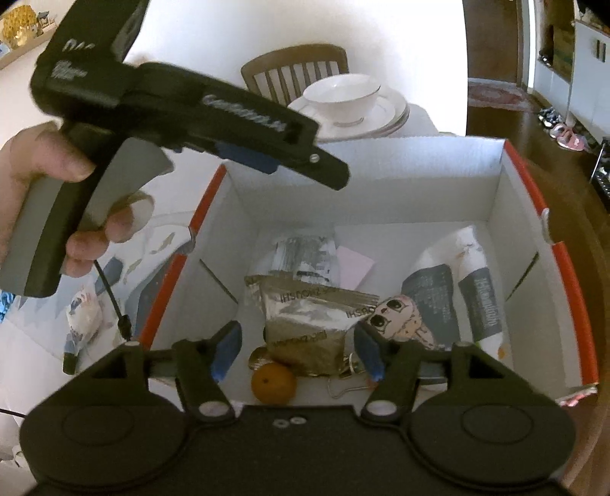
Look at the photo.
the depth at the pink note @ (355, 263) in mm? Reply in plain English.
From the lens, the pink note @ (355, 263) is about 272 mm away.
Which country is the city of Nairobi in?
Kenya
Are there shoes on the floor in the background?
Yes, there are.
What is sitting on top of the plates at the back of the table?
It is a white bowl.
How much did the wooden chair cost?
The photo can't show what the chair cost, so I can't tell.
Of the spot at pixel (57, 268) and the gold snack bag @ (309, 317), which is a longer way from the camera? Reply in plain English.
Seen from the camera, of the spot at pixel (57, 268) and the gold snack bag @ (309, 317) the further one is the gold snack bag @ (309, 317).
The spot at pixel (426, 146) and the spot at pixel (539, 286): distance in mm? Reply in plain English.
The distance of the spot at pixel (426, 146) from the spot at pixel (539, 286) is about 147 mm.
